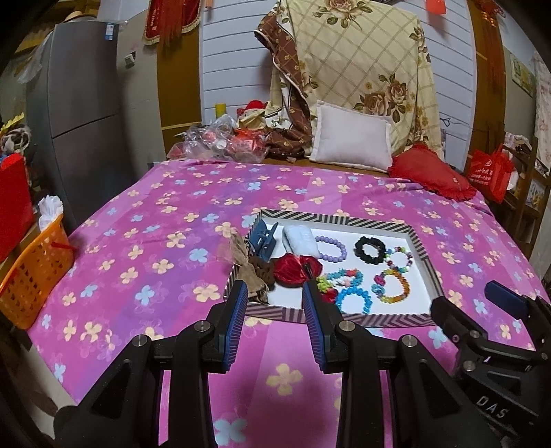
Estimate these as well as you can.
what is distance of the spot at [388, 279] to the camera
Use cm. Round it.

About 32 cm from the camera.

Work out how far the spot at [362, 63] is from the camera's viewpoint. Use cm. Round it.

Somewhere near 74 cm.

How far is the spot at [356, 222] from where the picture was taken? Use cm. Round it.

Roughly 41 cm.

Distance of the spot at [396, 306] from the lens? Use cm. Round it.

27 cm.

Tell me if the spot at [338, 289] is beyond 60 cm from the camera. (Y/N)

N

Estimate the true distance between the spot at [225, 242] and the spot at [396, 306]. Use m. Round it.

approx 0.33 m

